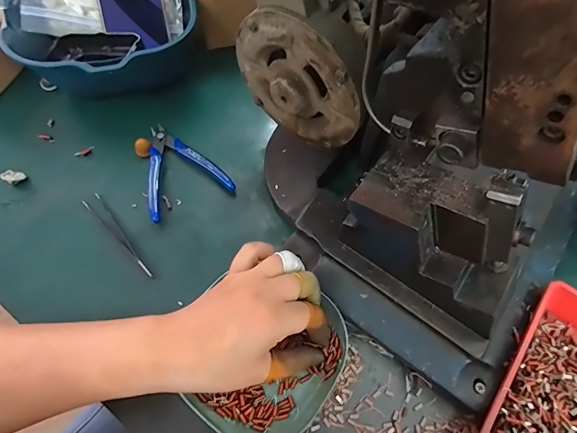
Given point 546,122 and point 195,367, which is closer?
point 546,122

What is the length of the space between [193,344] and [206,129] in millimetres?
265

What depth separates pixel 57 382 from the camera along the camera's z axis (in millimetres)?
248

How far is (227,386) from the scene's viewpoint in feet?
0.856

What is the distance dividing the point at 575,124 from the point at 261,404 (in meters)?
0.288

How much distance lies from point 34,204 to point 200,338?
26.3 cm

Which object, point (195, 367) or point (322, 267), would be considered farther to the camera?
point (322, 267)

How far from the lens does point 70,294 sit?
358 mm

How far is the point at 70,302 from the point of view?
355 mm

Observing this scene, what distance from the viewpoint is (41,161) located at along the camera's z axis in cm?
41.7

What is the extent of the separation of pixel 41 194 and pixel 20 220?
33 mm

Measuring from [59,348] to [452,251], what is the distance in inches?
11.86

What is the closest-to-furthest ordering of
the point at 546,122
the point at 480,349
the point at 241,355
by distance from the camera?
the point at 546,122
the point at 241,355
the point at 480,349

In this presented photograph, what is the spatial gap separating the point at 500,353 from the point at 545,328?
0.068 meters

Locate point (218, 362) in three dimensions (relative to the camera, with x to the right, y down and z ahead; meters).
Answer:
(-0.048, 0.100, 0.252)

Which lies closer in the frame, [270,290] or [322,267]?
[270,290]

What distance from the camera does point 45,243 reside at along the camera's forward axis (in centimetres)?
37.1

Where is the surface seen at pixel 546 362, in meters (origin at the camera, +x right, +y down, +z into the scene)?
(0.226, 0.127, 0.305)

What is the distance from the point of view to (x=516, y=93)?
0.154 meters

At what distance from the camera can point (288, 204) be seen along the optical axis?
0.369 metres

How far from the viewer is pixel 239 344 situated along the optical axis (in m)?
0.250

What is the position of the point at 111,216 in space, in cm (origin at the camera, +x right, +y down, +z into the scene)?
(-18.1, 0.0, 38.3)

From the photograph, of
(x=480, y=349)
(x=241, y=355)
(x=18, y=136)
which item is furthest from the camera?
(x=18, y=136)
